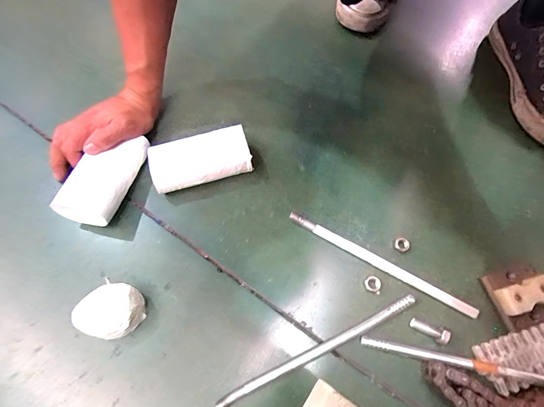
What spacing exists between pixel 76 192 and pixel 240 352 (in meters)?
0.282

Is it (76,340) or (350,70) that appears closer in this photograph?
(76,340)

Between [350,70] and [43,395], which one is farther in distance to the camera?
[350,70]

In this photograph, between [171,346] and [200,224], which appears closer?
[171,346]

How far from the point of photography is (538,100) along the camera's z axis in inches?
18.56

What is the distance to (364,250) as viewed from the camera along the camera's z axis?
40.7 centimetres

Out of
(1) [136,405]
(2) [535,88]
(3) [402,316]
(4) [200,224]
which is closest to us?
(1) [136,405]

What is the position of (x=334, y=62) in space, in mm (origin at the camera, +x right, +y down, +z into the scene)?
(108, -245, 539)

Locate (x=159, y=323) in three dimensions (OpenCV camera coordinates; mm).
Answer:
(-132, 141, 364)

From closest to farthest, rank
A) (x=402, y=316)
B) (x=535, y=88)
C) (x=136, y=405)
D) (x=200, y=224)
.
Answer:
1. (x=136, y=405)
2. (x=402, y=316)
3. (x=200, y=224)
4. (x=535, y=88)

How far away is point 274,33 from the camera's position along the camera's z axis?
60.5 cm

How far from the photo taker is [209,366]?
34.8 centimetres

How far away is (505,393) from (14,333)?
552 mm

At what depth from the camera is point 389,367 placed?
1.175ft

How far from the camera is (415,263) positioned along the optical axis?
1.322ft

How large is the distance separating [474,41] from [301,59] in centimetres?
59.1

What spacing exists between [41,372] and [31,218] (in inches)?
8.52

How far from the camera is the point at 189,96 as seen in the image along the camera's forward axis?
0.511 m

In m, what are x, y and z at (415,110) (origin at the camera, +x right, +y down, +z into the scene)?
(0.232, -0.152, 0.504)

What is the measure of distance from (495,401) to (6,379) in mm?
521

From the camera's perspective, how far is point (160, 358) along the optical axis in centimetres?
35.3

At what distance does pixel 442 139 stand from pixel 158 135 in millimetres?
433

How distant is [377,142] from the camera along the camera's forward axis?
472 millimetres
